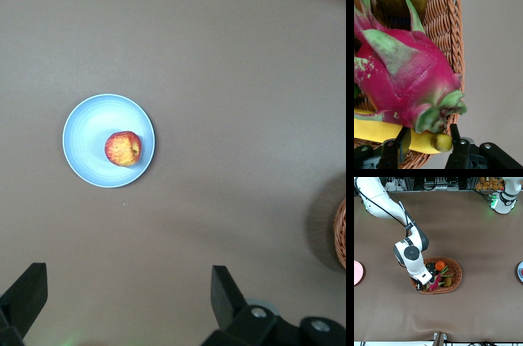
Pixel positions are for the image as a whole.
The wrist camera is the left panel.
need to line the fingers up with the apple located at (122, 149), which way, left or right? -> left
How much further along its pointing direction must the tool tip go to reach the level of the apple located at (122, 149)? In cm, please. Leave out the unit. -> 39.4
